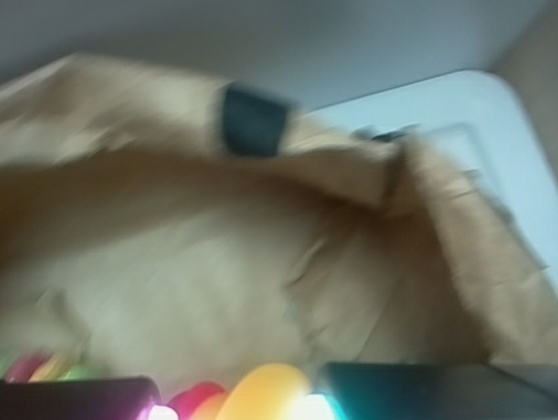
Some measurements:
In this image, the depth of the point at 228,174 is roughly 210 millimetres.
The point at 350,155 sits 105 millimetres from the camera.
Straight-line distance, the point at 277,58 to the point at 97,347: 149 millimetres.
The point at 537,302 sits 104 millimetres from the camera.
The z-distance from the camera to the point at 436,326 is 204 millimetres.
